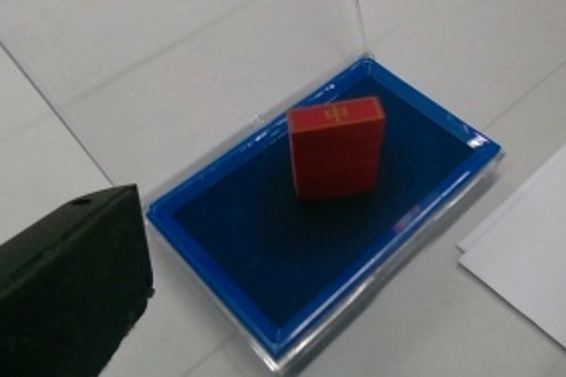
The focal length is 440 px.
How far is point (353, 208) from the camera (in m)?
0.179
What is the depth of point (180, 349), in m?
0.166
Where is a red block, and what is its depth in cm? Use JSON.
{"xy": [339, 128], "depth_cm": 14.6}
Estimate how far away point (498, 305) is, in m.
0.174
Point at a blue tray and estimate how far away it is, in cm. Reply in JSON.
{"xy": [289, 257], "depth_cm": 16.9}
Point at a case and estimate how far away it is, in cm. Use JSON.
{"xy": [170, 77], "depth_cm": 23.4}
